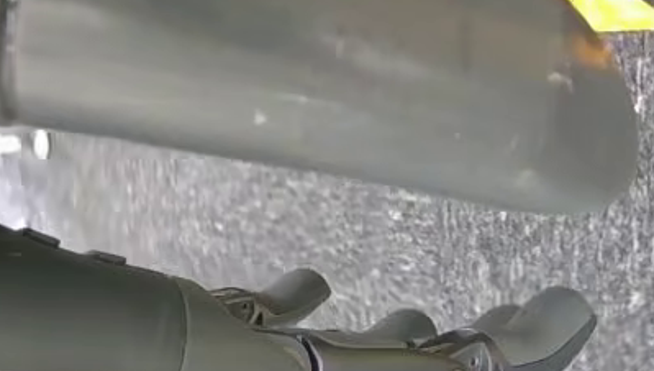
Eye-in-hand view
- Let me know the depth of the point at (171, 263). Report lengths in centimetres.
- Approximately 118.5cm.
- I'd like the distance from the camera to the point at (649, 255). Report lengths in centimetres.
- About 65.4cm.
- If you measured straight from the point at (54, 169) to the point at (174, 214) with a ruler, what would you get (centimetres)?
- roughly 39.4cm
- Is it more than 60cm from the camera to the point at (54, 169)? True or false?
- true
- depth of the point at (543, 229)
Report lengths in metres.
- Estimated at 0.729m.
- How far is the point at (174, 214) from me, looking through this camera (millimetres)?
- I'd estimate 1180mm.
